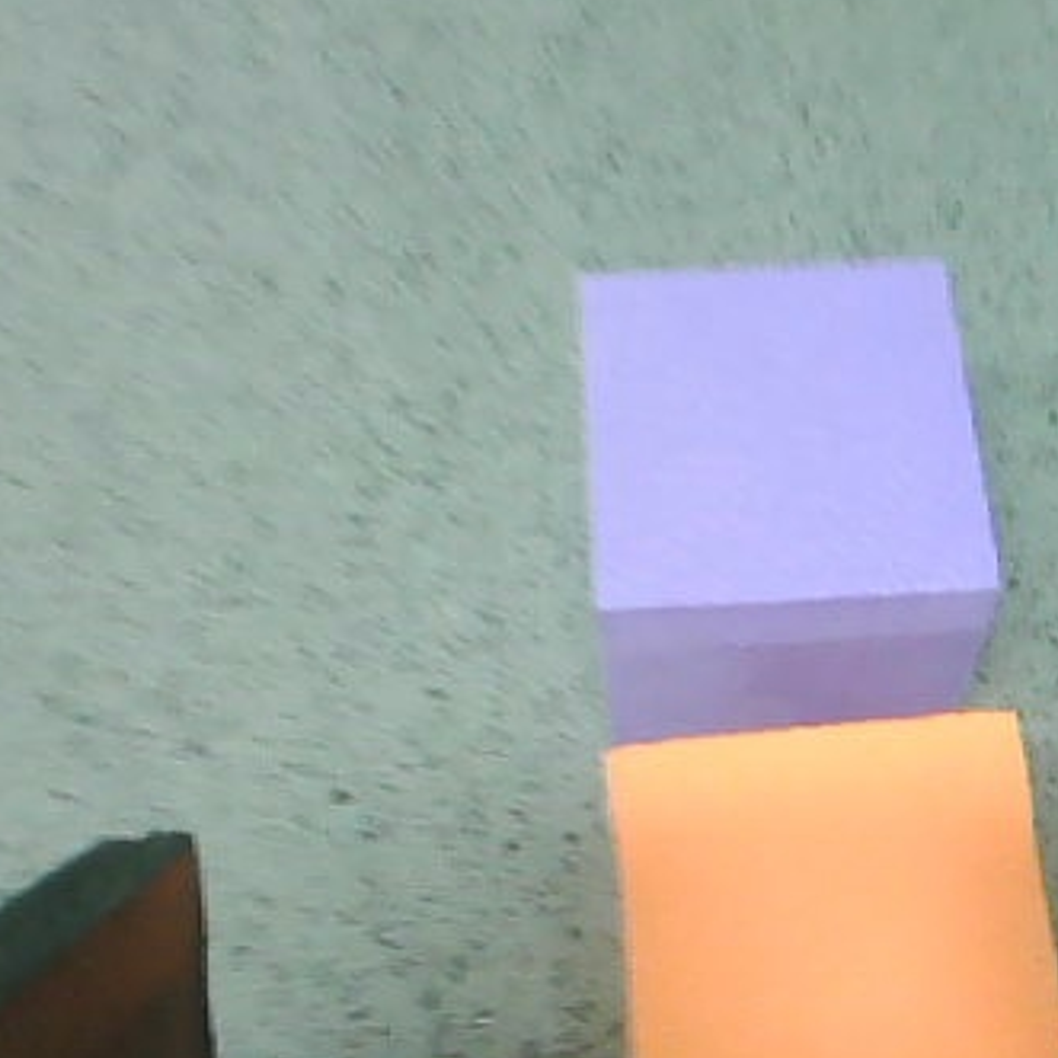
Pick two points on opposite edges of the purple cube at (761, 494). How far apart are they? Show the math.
Actual size ≈ 5.9 cm
Edge pixels: (591, 510), (983, 474)
Size in pixels = √((983 - 591)² + (510 - 474)²) = 394 px
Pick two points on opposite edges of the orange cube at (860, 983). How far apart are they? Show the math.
Actual size ≈ 5.5 cm
Edge pixels: (632, 1006), (1055, 964)
Size in pixels = √((1055 - 632)² + (1006 - 964)²) = 425 px
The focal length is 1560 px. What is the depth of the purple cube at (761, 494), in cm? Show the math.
Distance from the camera = focal length · actual size / size in pixels = 1560 · 5.9 / 394 = 23.4 cm
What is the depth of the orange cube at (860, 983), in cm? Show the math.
Distance from the camera = focal length · actual size / size in pixels = 1560 · 5.5 / 425 = 20.2 cm
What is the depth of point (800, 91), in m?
0.354
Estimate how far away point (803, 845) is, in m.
0.210
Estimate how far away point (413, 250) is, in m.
0.331
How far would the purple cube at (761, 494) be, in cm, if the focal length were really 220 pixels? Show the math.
Distance from the camera = focal length · actual size / size in pixels = 220 · 5.9 / 394 = 3.3 cm
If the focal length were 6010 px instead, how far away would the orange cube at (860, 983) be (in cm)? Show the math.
Distance from the camera = focal length · actual size / size in pixels = 6010 · 5.5 / 425 = 77.8 cm
